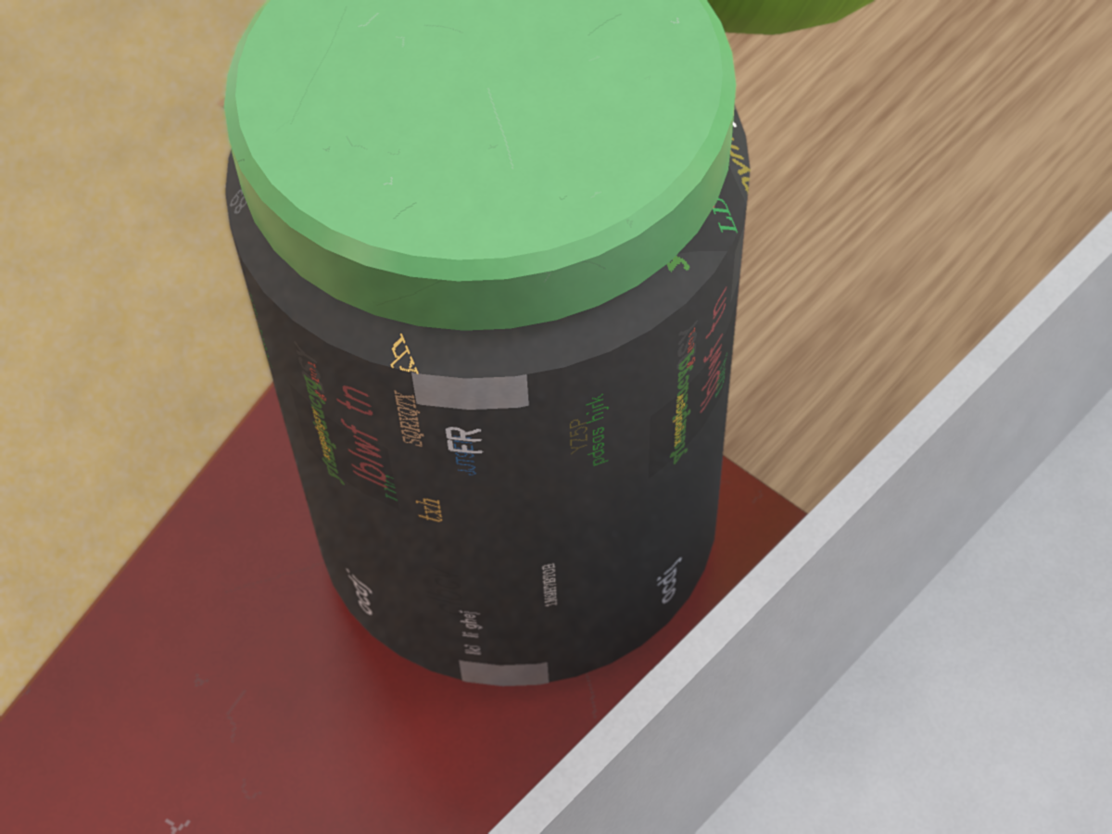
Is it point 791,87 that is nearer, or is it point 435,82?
point 435,82

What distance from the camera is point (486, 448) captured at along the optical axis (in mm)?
262

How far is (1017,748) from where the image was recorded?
32.4cm

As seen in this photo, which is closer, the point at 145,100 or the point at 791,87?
the point at 791,87

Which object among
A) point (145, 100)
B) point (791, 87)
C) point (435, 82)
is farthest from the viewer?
point (145, 100)

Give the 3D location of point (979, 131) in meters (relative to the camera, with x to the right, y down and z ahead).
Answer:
(0.099, -0.067, 0.413)

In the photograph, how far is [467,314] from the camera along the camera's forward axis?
240 millimetres

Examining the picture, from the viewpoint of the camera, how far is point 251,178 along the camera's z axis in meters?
0.24

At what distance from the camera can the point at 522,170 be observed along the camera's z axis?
9.52 inches

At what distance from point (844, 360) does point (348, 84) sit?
160mm

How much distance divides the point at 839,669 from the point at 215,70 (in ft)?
3.68

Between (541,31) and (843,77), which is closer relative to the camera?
(541,31)

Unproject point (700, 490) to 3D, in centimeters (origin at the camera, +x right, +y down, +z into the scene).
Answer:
(2.5, 1.3, 30.9)

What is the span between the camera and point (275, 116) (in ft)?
0.82

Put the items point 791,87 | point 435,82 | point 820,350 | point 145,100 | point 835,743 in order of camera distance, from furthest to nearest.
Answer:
point 145,100, point 791,87, point 820,350, point 835,743, point 435,82

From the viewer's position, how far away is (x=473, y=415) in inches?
10.04

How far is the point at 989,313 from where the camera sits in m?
0.38

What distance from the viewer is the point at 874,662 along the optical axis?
335 millimetres

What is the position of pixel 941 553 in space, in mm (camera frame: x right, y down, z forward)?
(74, 26, 337)

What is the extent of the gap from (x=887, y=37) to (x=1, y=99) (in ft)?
3.47

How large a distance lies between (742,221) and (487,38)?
0.05 m

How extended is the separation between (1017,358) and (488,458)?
0.09 m

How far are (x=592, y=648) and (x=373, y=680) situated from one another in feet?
0.15
